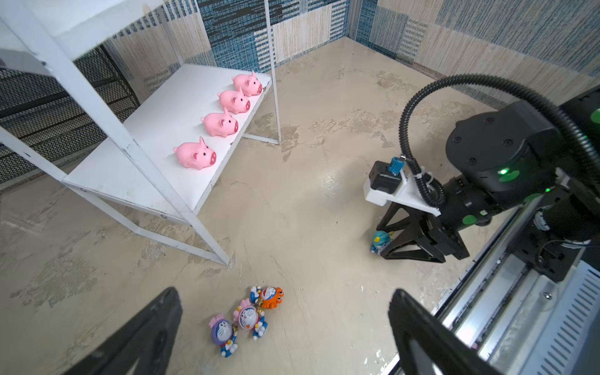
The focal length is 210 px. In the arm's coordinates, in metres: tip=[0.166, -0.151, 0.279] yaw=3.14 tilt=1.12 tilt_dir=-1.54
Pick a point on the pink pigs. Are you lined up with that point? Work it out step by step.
Pink pigs: pixel (196, 155)
Going straight down, the gripper lands at: (297, 336)
Offset right in the picture ≈ -0.114 m
Offset up in the picture ≈ 0.165 m
Picture right, in the arm's axes = (cos(yaw), sin(yaw)) = (cos(3.14), sin(3.14)) = (-1.000, 0.002)
Picture up, in the arm's axes = (-sin(yaw), cos(yaw)) = (-0.002, -1.000)
Move = offset right * picture right + offset up * picture up = -0.114 * (-1.000, 0.002) + 0.165 * (-0.002, -1.000) = (0.114, -0.165) m
New position = tip + move = (0.166, -0.151) + (0.114, -0.165) = (0.280, -0.316) m
Distance to move = sqrt(0.114^2 + (-0.165)^2) = 0.201 m
Lined up (within 0.02 m)? 0.201 >= 0.02, so no
